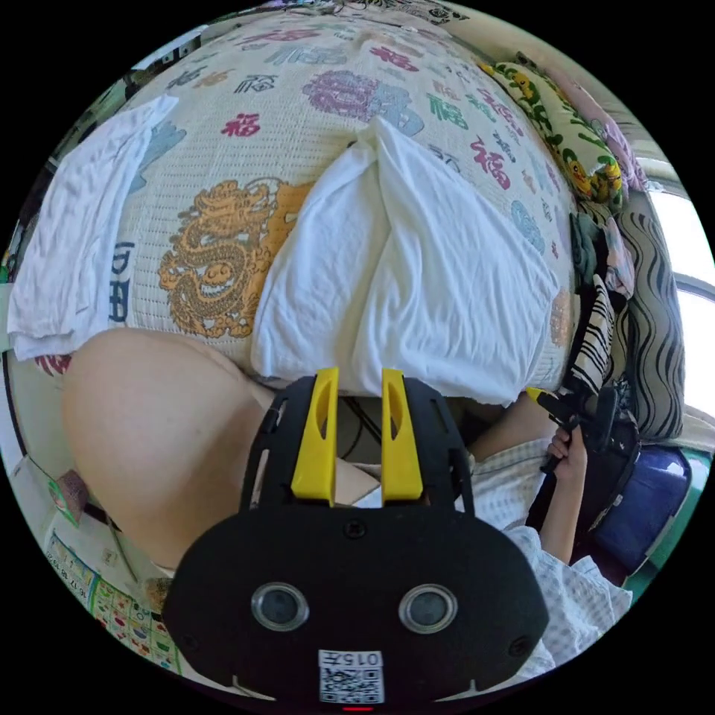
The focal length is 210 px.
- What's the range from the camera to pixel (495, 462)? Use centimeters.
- Roughly 33.3 centimeters
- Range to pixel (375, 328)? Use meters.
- Roughly 0.224 meters
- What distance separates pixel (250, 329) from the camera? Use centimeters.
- Roughly 18.5 centimeters
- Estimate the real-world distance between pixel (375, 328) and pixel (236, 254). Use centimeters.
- Roughly 16.1 centimeters
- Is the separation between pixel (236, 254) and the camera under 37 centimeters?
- Yes
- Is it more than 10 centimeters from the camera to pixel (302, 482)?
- No
